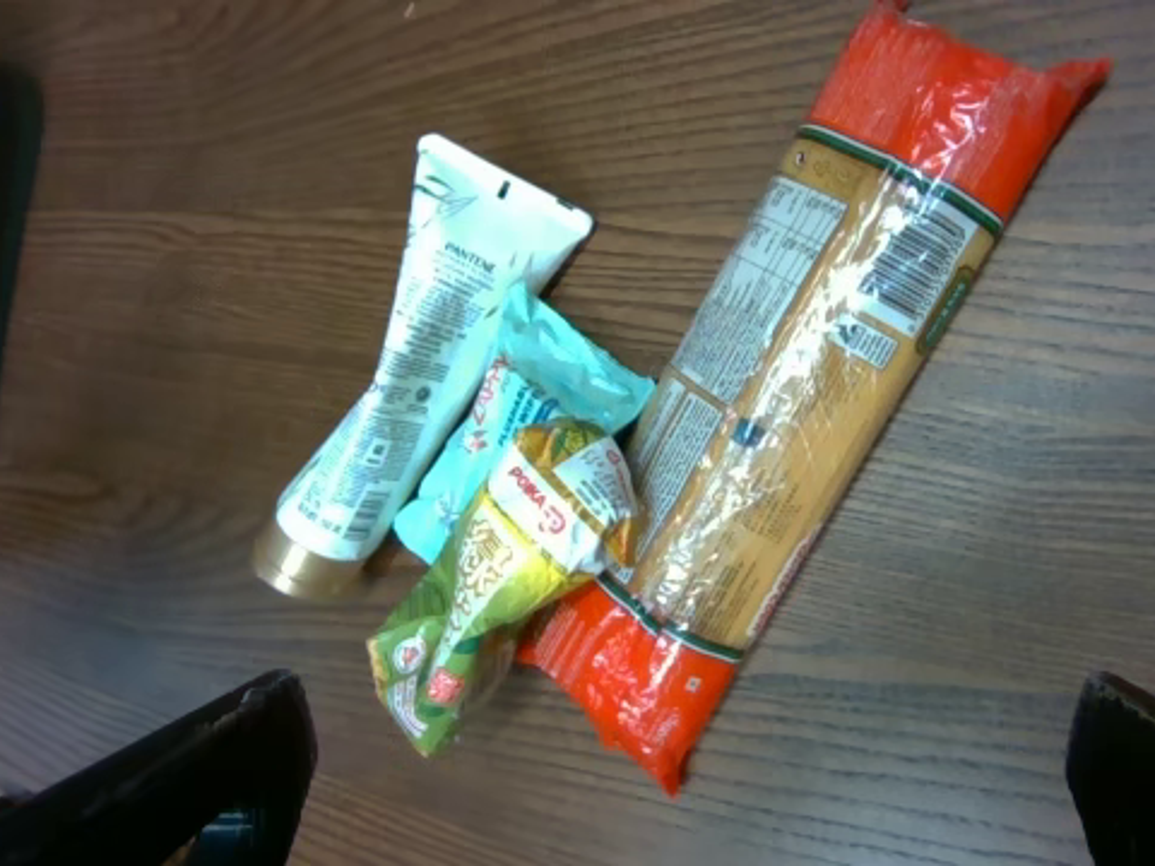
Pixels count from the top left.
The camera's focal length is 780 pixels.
Query: Hauling the barcode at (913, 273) over to the tube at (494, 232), which side of the barcode is the trailing side, right or left?
Result: Right.
Query: Would tapping the orange-ended packet at (939, 121) from the left move it closer to the middle of the image?
Result: No.
Query: Which way would a fan aimed from the tube at the barcode push the air, left or right as seen by the camera?
Result: Right.
Query: Which side edge of the image is the orange-ended packet at (939, 121) not close to, right or left?
Result: Left.
